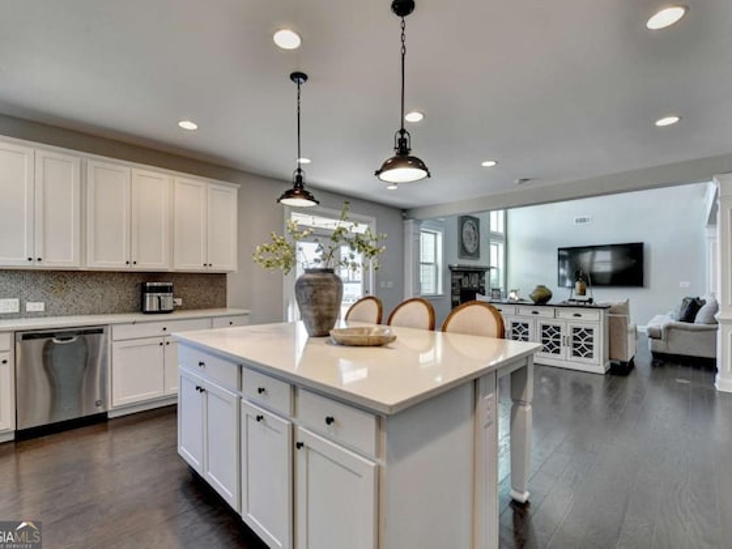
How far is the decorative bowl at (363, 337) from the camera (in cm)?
192.4
